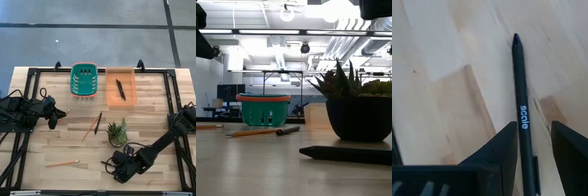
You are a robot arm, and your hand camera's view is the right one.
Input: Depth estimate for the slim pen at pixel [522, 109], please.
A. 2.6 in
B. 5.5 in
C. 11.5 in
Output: B. 5.5 in
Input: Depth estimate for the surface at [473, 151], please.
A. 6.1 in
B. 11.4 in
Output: A. 6.1 in
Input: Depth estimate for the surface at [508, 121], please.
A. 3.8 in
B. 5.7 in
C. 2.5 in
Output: B. 5.7 in
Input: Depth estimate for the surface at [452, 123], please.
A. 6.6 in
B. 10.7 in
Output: A. 6.6 in
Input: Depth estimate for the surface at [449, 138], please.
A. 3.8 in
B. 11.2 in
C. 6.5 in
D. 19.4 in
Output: C. 6.5 in
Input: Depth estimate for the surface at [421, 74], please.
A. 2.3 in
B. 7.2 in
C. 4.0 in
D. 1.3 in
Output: B. 7.2 in
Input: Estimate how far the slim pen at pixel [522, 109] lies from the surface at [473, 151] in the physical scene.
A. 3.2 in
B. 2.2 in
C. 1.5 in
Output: B. 2.2 in
